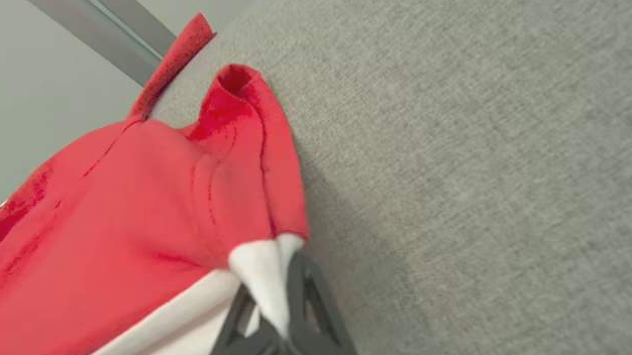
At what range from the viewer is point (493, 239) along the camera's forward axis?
0.428 ft

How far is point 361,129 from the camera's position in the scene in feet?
0.584

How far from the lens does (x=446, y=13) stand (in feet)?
0.621

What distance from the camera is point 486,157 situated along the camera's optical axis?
14.6 cm

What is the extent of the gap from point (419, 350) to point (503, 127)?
6.8 cm

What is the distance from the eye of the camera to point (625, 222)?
0.386 ft

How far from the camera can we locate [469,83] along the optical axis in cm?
16.5

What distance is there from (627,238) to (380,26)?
0.407 ft

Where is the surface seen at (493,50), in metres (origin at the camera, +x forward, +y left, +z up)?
(0.167, -0.055, 0.039)

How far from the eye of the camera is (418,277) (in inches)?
5.31

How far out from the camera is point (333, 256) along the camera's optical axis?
15.5cm

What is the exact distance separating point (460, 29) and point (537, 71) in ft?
0.117

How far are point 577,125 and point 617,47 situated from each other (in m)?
0.026

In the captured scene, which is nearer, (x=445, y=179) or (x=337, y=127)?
(x=445, y=179)

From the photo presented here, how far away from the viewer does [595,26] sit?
0.502ft

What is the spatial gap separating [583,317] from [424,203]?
51mm

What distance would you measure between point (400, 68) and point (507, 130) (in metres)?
0.052

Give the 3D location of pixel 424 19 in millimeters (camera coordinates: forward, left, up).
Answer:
(194, -39, 58)

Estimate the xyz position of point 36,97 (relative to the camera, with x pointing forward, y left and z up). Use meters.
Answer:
(0.552, 0.323, 0.094)
